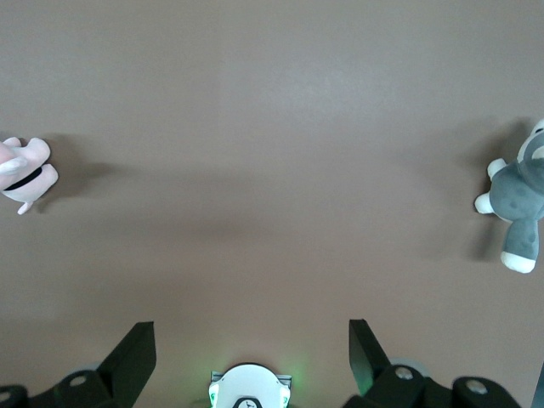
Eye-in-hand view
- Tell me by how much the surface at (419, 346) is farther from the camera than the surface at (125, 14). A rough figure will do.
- The difference in camera distance, the surface at (419, 346) minus the surface at (125, 14), is 7 inches.
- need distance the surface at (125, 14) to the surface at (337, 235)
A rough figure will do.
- The surface at (337, 235) lies at a distance from the surface at (125, 14) of about 22 inches.
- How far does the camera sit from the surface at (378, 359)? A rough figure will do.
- The surface at (378, 359) appears at a camera distance of 5 inches.
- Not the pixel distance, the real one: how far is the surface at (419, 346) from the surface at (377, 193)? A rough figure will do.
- The estimated distance from the surface at (377, 193) to the surface at (419, 346) is 15 inches.
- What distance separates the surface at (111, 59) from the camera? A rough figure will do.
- The surface at (111, 59) appears at a camera distance of 23 inches.
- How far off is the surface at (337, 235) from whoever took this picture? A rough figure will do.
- The estimated depth of the surface at (337, 235) from the camera is 27 inches.
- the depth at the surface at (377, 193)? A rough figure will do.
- Relative to the camera, the surface at (377, 193) sits at a depth of 26 inches.
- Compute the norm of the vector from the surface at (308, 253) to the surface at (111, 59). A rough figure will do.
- From the surface at (308, 253) to the surface at (111, 59) it is 21 inches.
